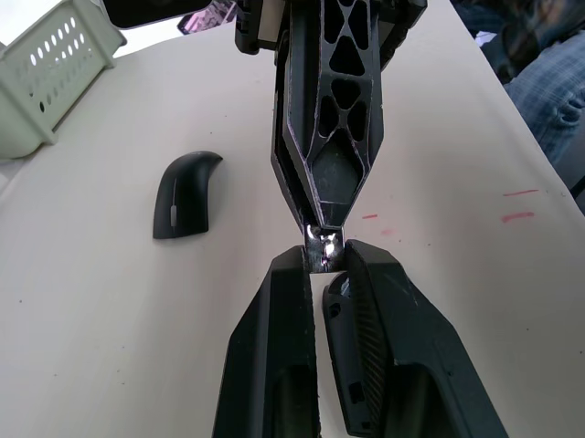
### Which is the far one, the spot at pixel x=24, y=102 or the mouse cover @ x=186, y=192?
spot at pixel x=24, y=102

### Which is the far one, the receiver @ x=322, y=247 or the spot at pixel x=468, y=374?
receiver @ x=322, y=247

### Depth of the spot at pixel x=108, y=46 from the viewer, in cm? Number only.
62.3

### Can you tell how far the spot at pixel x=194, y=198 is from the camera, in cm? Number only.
32.9

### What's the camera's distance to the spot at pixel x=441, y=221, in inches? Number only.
10.0

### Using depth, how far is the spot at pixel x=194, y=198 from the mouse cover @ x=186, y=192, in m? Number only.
0.010

